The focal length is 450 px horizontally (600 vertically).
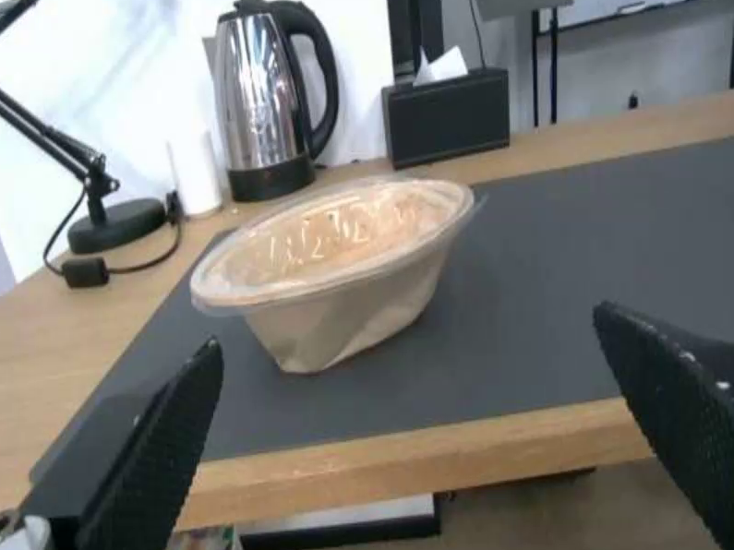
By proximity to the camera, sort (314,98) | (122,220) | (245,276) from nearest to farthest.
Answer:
(245,276) → (122,220) → (314,98)

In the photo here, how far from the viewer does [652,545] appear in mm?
1118

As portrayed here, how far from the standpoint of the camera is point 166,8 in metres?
0.821

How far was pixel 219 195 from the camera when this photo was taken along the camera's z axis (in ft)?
2.444

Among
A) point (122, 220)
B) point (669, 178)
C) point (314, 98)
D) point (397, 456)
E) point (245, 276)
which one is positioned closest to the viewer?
point (397, 456)

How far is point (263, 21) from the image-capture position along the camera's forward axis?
2.286ft

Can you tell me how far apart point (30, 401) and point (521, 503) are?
1.232m

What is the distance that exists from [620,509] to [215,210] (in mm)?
1197

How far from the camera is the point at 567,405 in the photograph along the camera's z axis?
0.243 m

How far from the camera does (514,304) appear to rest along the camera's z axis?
342 mm

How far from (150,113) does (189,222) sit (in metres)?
0.258

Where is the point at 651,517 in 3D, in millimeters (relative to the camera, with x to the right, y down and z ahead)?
(765, 489, 1182)

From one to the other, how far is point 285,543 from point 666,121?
118.2cm

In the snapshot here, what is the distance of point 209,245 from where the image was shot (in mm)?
614

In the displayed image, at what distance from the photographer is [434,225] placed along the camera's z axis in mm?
320

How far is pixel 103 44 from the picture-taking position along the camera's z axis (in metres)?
0.835

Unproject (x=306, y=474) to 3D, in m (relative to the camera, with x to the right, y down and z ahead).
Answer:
(-0.033, 0.082, 0.244)

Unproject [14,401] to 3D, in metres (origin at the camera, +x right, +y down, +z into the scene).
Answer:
(-0.297, 0.080, 0.372)

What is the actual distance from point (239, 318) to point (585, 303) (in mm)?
288

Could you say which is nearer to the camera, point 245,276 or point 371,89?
point 245,276

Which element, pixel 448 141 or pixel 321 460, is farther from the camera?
pixel 448 141

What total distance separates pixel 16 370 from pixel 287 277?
0.282 metres

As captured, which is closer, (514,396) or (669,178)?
(514,396)
